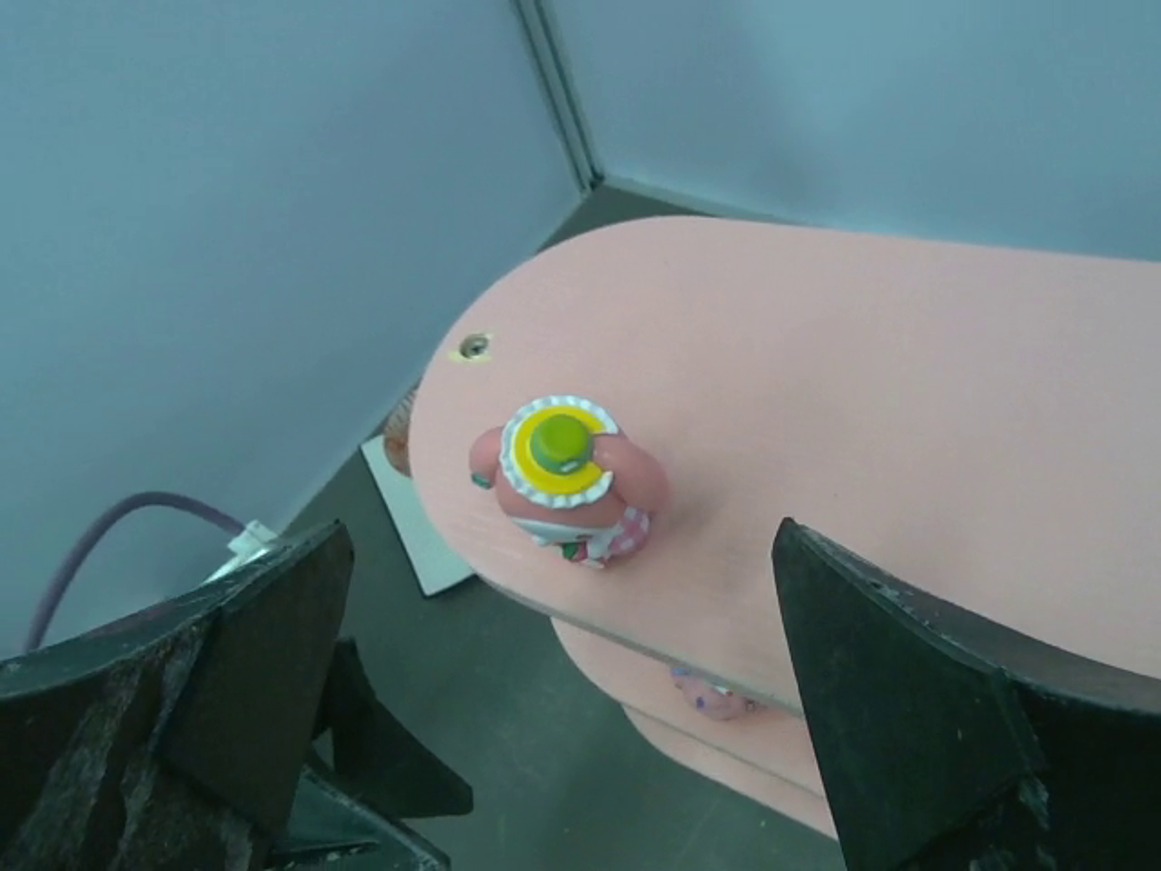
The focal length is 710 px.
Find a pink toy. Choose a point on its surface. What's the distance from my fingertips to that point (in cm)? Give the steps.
Where the fingertips would meet: at (562, 538), depth ≈ 14.9 cm
Pink toy: at (586, 490), depth ≈ 18.4 cm
Forward = object depth - fingertip depth = 18.4 - 14.9 = 3.5 cm
Right of the fingertips ≈ 0.5 cm
Down from the fingertips ≈ -0.7 cm
Straight-line distance = sqrt(forward^2 + right^2 + down^2) = sqrt(3.5^2 + 0.5^2 + (-0.7)^2) = 3.6 cm
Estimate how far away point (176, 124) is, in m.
0.58
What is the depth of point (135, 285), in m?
0.60
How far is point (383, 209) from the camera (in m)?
0.75
